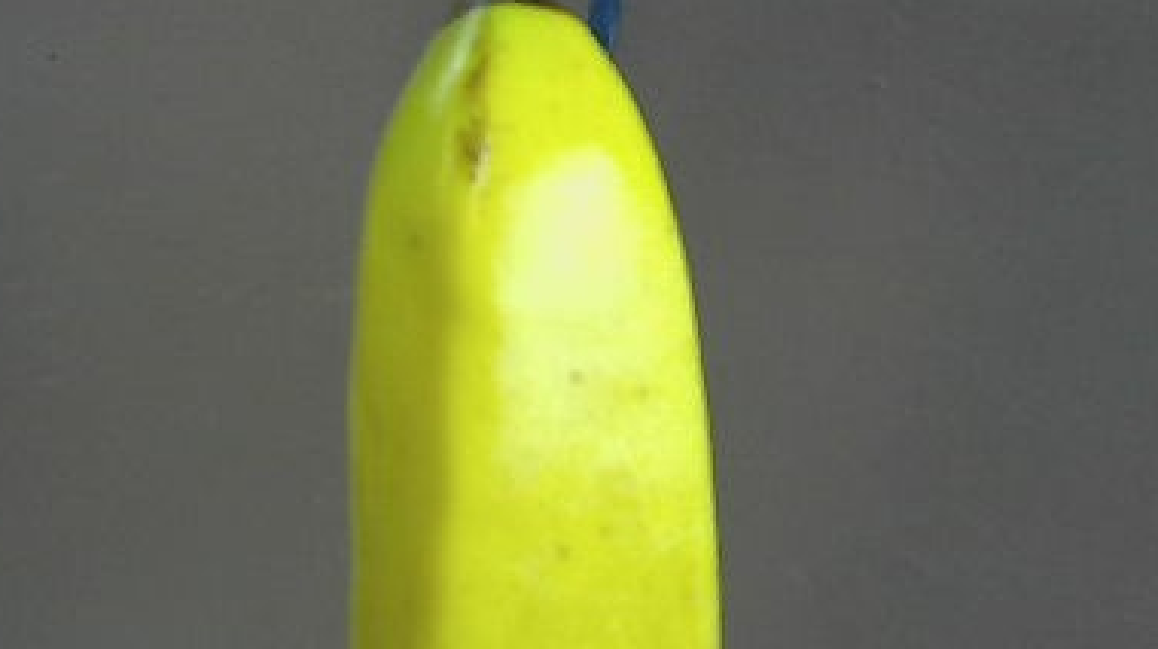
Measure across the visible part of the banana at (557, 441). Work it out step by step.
Physical size ≈ 3.2 cm
Edge pixels: (351, 441), (708, 441)
Apparent size = 708 − 351 = 357 px
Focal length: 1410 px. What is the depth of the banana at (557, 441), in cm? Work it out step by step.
Depth = focal length × physical size ÷ apparent size = 1410 × 3.2 ÷ 357 = 12.6 cm
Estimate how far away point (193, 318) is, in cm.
47.4
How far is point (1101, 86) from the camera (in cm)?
35.5
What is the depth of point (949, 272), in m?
0.366
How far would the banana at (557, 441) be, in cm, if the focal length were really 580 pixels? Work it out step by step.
Depth = focal length × physical size ÷ apparent size = 580 × 3.2 ÷ 357 = 5.2 cm
